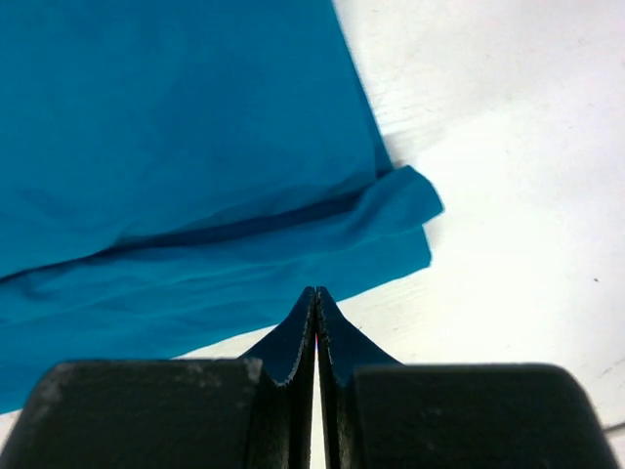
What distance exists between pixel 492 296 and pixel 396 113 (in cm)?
14.5

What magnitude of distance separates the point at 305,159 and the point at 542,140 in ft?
0.41

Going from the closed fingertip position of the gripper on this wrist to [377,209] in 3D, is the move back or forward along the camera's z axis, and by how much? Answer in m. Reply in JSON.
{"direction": "forward", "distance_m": 0.020}

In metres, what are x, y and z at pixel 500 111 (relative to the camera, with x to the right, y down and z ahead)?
(0.088, -0.063, 0.186)

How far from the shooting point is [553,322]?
0.912ft

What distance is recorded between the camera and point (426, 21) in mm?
160

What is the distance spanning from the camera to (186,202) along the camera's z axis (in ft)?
0.59

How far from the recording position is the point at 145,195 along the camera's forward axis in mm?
175

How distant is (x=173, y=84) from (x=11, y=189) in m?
0.09

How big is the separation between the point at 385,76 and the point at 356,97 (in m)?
0.02

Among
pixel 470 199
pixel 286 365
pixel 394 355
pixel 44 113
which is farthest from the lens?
pixel 394 355

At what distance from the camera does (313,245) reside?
173 mm

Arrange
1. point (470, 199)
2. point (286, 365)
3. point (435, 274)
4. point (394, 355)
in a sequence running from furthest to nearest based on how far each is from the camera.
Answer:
point (394, 355), point (435, 274), point (470, 199), point (286, 365)

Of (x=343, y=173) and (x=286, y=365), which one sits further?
(x=343, y=173)

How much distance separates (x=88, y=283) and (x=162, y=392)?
0.19m

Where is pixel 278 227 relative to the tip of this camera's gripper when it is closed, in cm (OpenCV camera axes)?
(-1.9, -2.5, 4.3)

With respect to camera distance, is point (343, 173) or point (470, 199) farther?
point (470, 199)

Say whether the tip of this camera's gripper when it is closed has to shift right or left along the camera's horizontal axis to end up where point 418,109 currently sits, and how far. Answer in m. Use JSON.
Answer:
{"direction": "right", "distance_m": 0.047}

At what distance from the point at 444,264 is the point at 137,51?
0.627 ft

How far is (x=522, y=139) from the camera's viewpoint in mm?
196

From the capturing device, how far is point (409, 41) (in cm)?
16.3

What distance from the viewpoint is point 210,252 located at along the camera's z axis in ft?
0.60

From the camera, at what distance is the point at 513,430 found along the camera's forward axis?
0.03 m

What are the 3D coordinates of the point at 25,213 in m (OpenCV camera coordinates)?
(-0.131, -0.012, 0.169)

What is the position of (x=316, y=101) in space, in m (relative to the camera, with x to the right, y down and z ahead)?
(-0.002, -0.061, 0.167)

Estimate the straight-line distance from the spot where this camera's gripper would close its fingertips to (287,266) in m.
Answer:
0.06

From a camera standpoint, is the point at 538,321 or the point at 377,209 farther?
the point at 538,321
